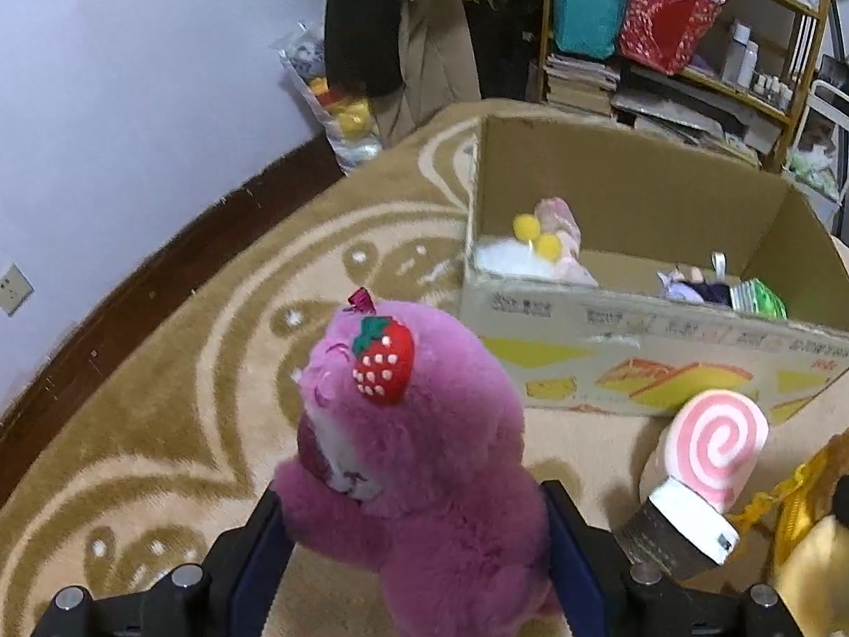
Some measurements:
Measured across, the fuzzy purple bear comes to 6.0 cm.
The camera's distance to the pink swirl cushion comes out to 18.1 cm.
